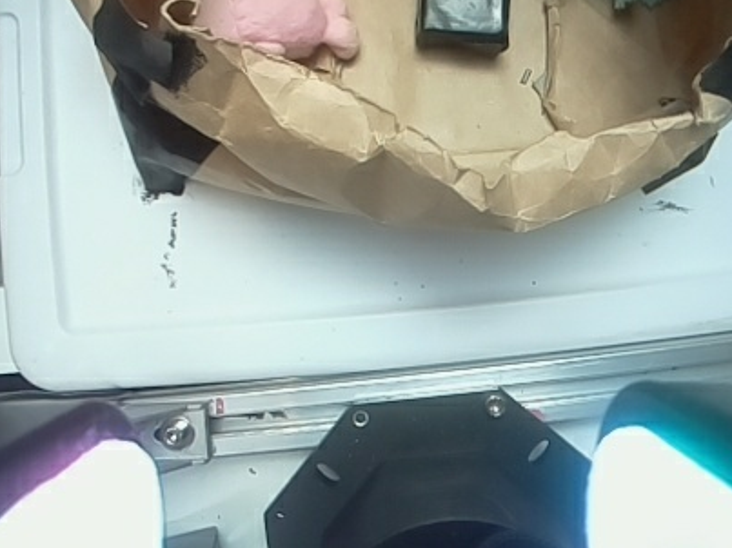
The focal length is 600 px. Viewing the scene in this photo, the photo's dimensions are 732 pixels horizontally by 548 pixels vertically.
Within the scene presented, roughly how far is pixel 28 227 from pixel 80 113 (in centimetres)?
6.1

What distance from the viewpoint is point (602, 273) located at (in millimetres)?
282

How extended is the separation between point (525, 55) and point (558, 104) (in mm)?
28

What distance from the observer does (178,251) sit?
0.284 m

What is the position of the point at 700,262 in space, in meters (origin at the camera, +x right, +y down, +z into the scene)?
(0.159, -0.005, 0.281)

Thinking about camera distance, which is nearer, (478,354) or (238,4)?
(238,4)

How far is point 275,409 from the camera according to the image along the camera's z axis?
28.7 cm

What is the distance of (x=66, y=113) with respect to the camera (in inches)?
11.11

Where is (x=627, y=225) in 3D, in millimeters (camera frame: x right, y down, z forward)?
(124, -22, 281)

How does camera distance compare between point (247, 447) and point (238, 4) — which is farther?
point (247, 447)

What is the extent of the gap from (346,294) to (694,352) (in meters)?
0.168

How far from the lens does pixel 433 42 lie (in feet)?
0.873

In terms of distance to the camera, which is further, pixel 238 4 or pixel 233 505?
pixel 233 505

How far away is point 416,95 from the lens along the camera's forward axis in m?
0.279

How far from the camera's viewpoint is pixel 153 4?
0.892 feet

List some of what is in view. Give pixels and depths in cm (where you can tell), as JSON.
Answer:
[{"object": "black hexagonal plate", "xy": [440, 527]}, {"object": "pink plush toy", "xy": [280, 20], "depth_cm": 23.8}, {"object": "brown paper basin", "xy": [404, 146]}, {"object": "white board", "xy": [404, 282], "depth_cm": 28.3}]

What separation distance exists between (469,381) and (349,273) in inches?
2.99

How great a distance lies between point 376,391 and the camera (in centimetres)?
28.6
